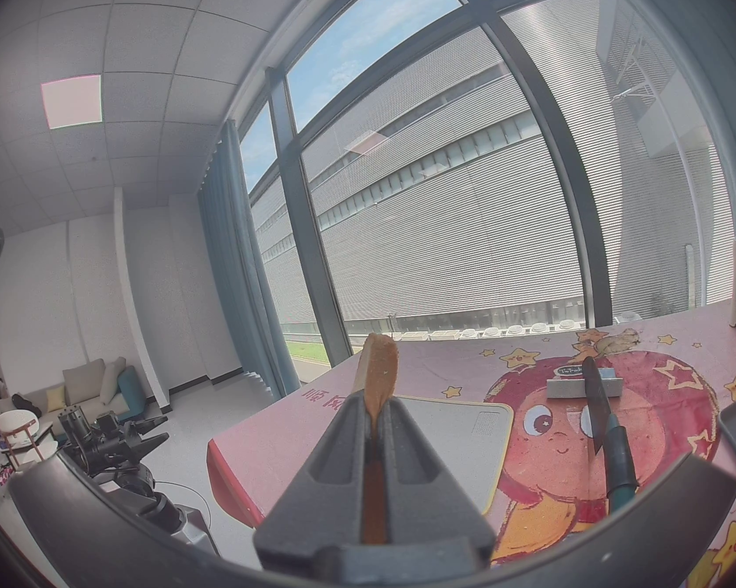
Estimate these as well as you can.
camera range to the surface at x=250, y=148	1.79m
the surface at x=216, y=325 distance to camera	2.82m
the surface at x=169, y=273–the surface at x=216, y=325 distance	0.96m
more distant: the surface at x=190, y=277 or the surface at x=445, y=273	the surface at x=190, y=277
